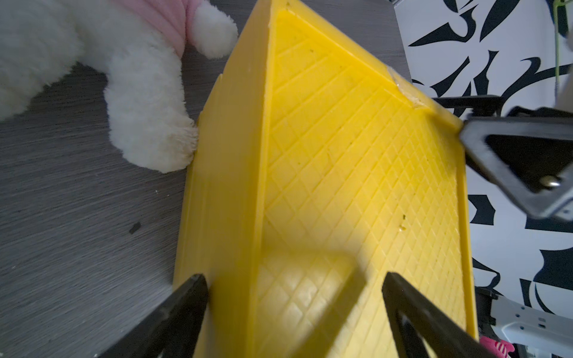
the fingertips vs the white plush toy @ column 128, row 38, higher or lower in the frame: lower
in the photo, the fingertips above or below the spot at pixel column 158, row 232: below
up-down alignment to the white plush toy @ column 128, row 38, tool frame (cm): up 10.7
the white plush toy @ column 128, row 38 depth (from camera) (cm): 17.2
